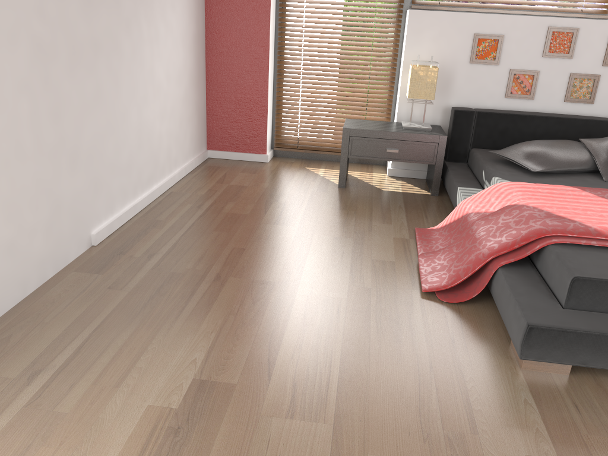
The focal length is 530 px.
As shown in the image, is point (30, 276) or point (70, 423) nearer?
point (70, 423)

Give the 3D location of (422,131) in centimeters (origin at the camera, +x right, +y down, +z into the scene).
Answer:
(81, -66, 362)

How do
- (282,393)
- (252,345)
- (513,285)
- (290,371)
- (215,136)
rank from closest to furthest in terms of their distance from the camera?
1. (282,393)
2. (290,371)
3. (252,345)
4. (513,285)
5. (215,136)

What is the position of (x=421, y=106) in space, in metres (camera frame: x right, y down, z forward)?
(0.87, -0.90, 3.90)

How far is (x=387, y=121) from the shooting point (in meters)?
4.23

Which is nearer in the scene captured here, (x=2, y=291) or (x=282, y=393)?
(x=282, y=393)

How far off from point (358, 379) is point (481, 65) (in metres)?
2.83

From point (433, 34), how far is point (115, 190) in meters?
2.42

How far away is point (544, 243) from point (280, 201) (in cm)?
171

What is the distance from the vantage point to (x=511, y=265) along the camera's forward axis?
2182 mm

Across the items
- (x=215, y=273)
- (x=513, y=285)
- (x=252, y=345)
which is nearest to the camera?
(x=252, y=345)

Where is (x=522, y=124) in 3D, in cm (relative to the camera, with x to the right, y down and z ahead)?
(152, -72, 367)

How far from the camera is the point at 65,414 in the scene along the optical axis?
59.2 inches

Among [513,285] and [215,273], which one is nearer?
[513,285]

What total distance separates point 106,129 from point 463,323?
6.27ft

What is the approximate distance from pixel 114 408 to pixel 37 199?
101 centimetres

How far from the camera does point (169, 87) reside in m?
3.39

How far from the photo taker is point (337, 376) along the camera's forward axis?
173 centimetres

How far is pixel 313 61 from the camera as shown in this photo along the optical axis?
4137mm

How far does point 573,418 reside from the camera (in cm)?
160

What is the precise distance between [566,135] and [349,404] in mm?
2907

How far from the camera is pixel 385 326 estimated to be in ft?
6.68

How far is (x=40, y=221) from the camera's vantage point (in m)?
2.15
